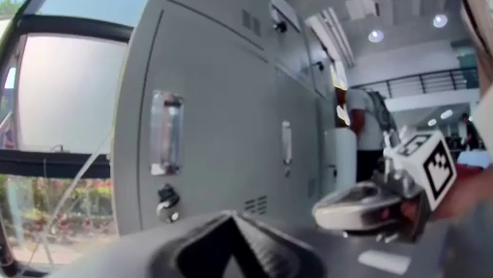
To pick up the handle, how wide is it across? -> 0.040 metres
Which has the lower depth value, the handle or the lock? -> the lock
